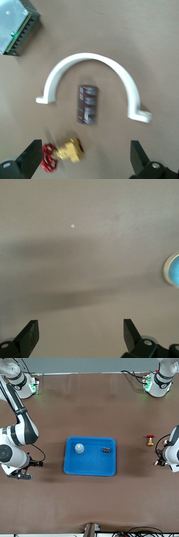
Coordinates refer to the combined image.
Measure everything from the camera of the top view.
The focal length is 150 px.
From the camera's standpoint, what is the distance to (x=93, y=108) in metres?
0.247

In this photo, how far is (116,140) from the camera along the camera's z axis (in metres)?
0.252

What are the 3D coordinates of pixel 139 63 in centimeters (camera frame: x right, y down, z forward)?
(7.5, -3.9, 22.3)

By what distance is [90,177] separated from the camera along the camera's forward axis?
0.928 feet

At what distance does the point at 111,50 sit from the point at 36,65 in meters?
0.154

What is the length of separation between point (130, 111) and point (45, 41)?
0.202 metres

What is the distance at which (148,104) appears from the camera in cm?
22.4

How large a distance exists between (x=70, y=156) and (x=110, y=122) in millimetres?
93

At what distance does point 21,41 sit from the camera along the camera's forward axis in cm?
29.6

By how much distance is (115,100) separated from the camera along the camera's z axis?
0.245 m

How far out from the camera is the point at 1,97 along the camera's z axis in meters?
0.360

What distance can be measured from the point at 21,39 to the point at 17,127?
0.194m

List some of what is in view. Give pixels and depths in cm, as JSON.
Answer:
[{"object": "grey metal box", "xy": [4, 23], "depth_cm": 27.5}, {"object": "white arched clip", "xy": [91, 56], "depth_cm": 23.0}, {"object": "brass valve", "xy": [63, 152], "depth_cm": 26.8}, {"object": "dark cylindrical capacitor", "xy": [87, 104], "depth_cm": 23.8}]

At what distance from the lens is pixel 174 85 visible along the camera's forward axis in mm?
206

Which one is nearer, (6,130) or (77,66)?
(77,66)

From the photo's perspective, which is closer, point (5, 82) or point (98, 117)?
point (98, 117)

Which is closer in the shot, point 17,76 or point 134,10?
point 134,10

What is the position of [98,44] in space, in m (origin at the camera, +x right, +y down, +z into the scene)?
(0.015, -0.074, 0.246)
